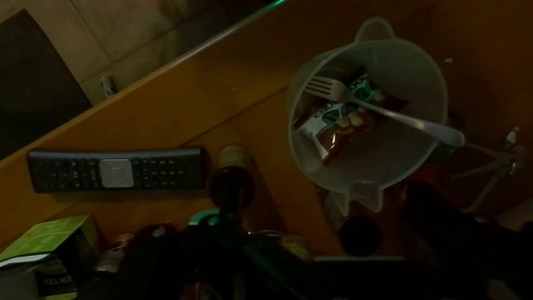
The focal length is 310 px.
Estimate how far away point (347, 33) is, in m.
0.350
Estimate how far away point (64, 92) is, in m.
1.163
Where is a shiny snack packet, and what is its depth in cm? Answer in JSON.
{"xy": [332, 128], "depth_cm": 32.2}
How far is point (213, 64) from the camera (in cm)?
34.9
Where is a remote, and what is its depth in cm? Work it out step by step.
Location: (117, 171)
Edges: (30, 171), (204, 169)
Apparent size = √((204 − 30)² + (171 − 169)²) = 174 px
Actual size ≈ 19.2 cm
Distance from the camera = focal length × actual size / apparent size = 310 × 19.2 / 174 = 34.2 cm
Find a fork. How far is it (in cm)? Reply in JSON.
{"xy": [400, 116], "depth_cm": 27.2}
